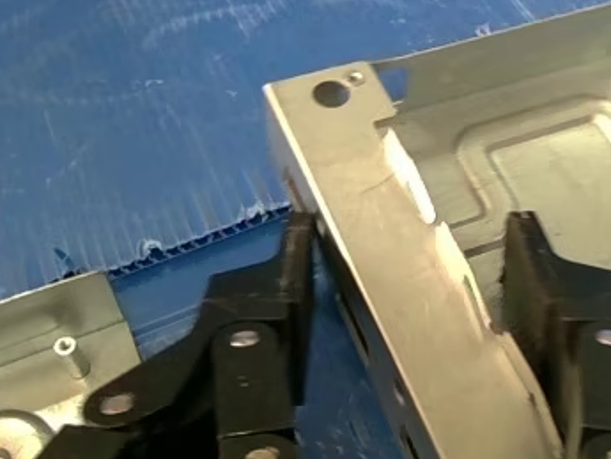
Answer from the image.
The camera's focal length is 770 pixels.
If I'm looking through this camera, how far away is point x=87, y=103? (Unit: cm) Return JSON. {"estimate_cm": 20.6}
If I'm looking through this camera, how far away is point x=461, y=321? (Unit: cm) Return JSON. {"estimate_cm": 13.7}
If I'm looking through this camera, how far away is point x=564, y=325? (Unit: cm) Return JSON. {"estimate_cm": 11.9}
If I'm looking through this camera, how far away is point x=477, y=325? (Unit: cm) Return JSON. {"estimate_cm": 13.6}
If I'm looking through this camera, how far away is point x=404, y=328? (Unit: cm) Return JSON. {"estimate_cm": 13.6}
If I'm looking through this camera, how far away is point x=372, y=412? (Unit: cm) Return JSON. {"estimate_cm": 15.4}
